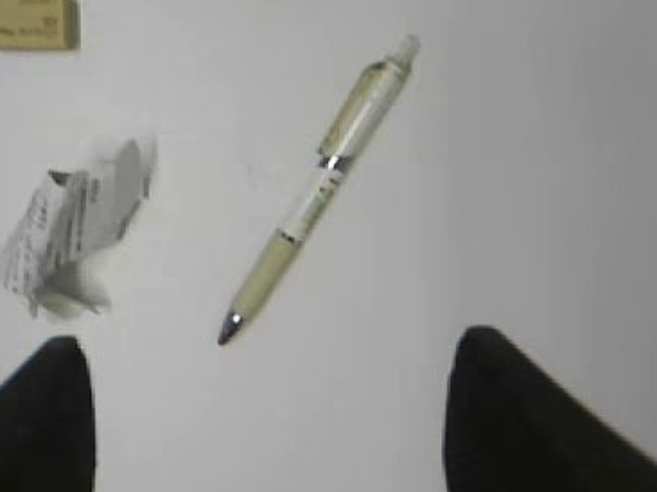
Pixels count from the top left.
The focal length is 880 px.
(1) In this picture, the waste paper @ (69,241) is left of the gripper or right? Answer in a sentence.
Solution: In the photo, the waste paper @ (69,241) is found to the left of the gripper.
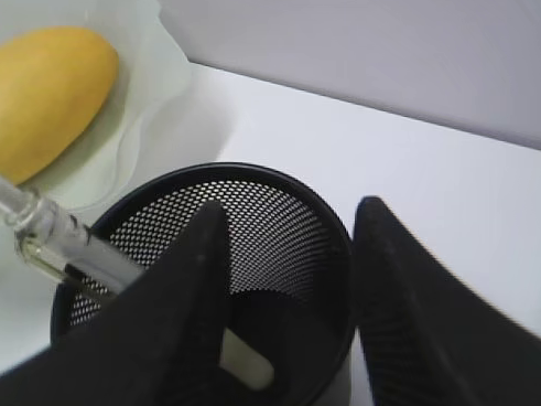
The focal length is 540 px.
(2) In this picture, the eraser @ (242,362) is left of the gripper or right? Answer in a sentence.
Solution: In the photo, the eraser @ (242,362) is found to the left of the gripper.
